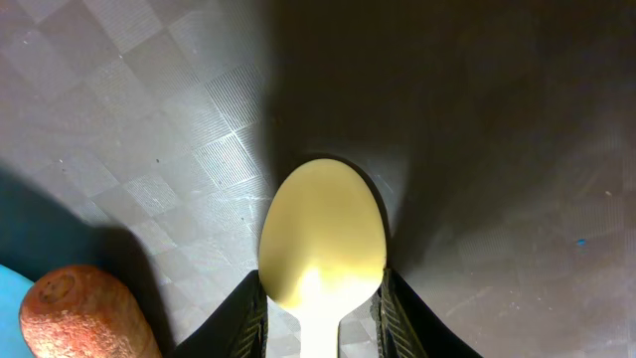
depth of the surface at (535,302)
3.8 inches

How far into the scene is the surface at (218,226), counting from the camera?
3.6 inches

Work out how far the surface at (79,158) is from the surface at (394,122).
3.1 inches

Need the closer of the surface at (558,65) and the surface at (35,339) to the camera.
the surface at (558,65)

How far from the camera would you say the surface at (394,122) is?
2.8 inches

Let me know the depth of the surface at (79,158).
3.3 inches

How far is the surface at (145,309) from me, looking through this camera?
4.5 inches

